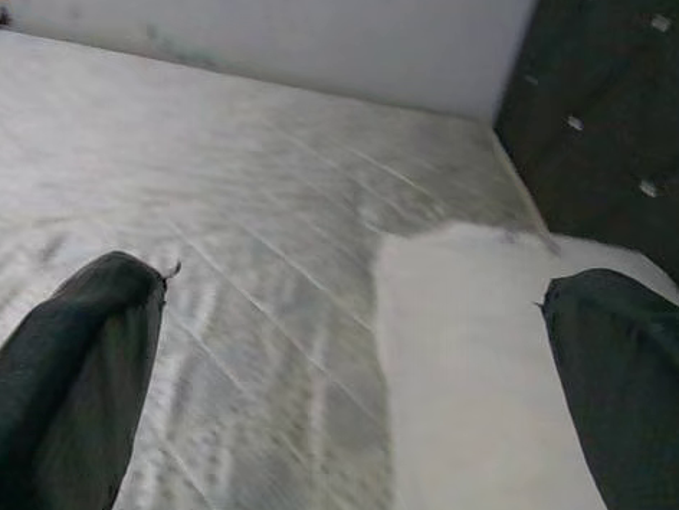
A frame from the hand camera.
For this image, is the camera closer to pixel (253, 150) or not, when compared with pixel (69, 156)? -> No.
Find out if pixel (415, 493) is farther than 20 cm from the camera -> Yes.
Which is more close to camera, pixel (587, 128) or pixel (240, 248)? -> pixel (240, 248)
